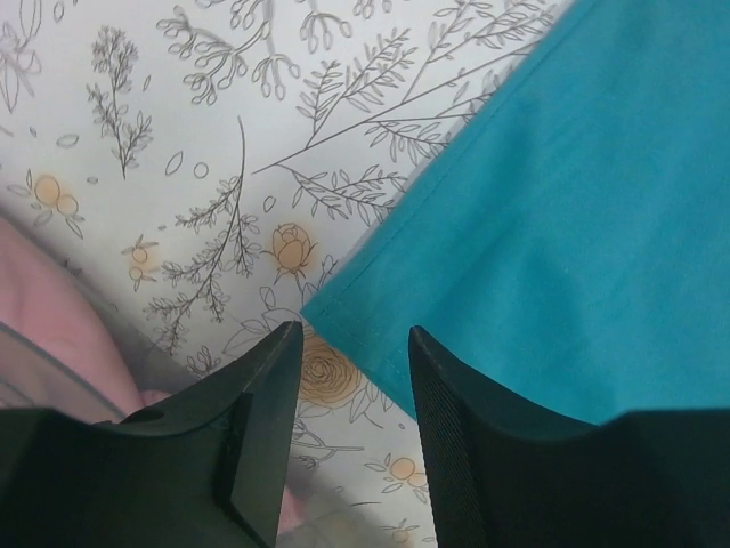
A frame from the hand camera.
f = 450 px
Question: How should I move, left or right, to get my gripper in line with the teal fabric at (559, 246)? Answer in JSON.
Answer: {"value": "right"}

